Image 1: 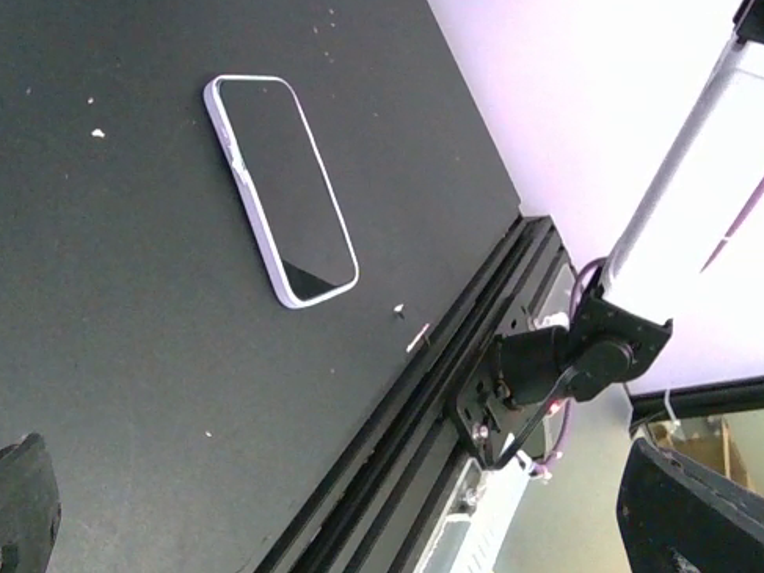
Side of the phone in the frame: left.
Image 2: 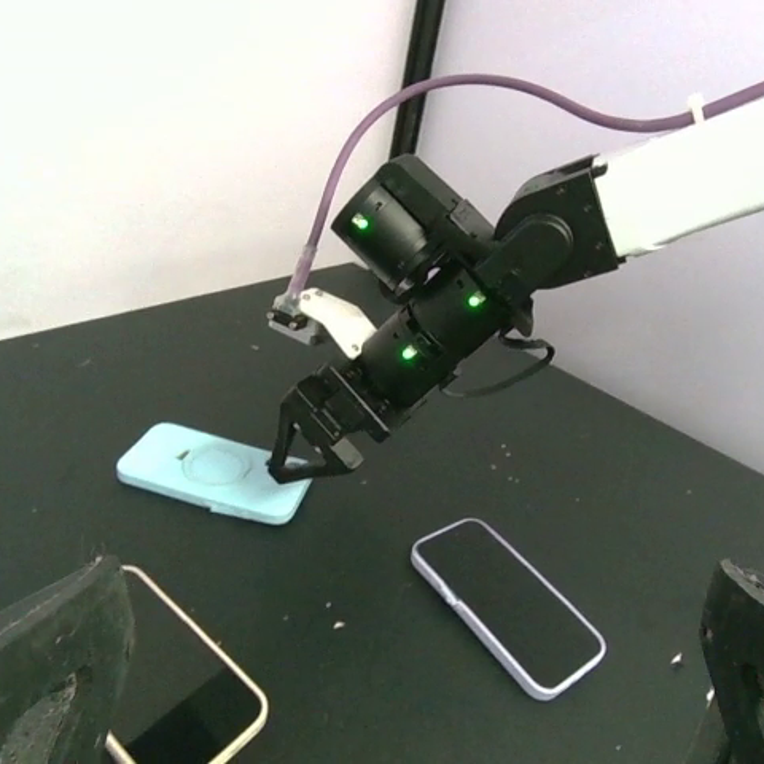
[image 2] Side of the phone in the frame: right.
